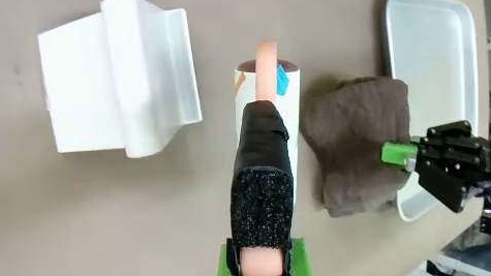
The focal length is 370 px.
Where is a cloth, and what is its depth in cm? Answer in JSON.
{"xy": [348, 121], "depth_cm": 38.7}
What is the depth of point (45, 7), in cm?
26.2
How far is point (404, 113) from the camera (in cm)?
38.0
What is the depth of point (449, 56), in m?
0.636
